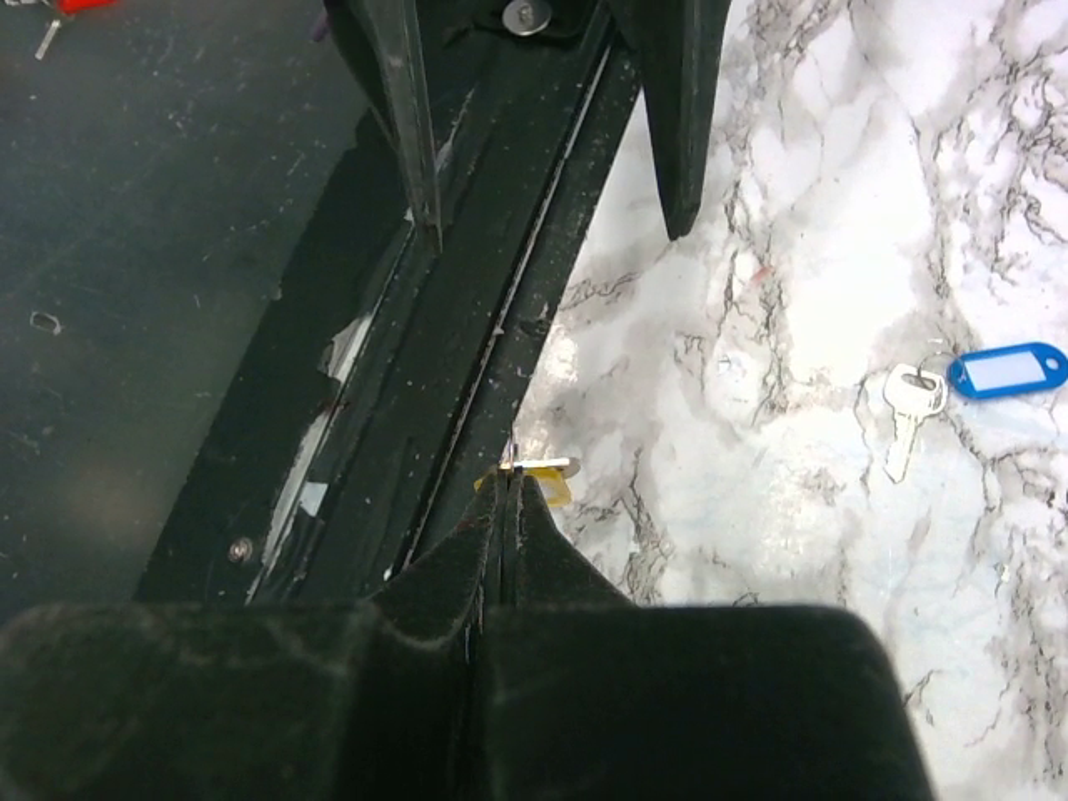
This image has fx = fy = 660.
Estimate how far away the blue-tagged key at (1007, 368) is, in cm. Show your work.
Real size ~ 2.2 cm
Endpoints: (1004, 347), (1011, 395)
Apparent size = sqrt((1011 - 1004)**2 + (395 - 347)**2) = 49 px
Distance from the camera = focal length * real size / apparent size = 660 * 2.2 / 49 = 29.6 cm
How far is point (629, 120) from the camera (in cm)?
36.0
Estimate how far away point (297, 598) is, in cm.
30.7
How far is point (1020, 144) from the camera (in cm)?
31.8
